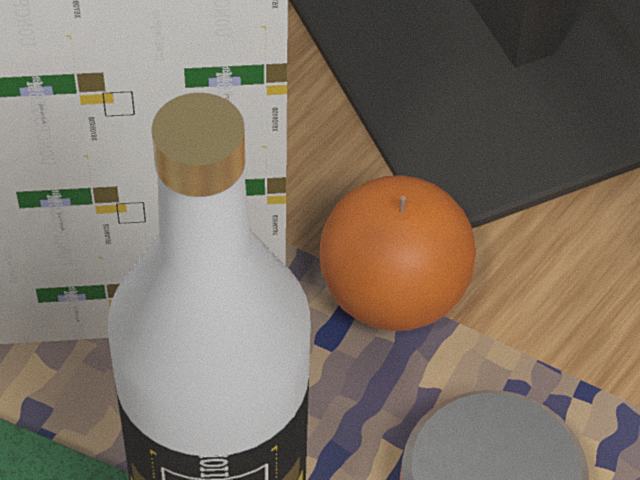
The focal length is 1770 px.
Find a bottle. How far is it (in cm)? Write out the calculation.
Location: (209, 319)
Endpoints: (118, 286), (300, 286)
Apparent size = 300 - 118 = 182 px
True size: about 6.8 cm
Distance from the camera = focal length * true size / apparent size = 1770 * 6.8 / 182 = 66.1 cm
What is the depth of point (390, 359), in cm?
87.1
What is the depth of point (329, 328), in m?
0.881
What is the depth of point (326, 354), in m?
0.872
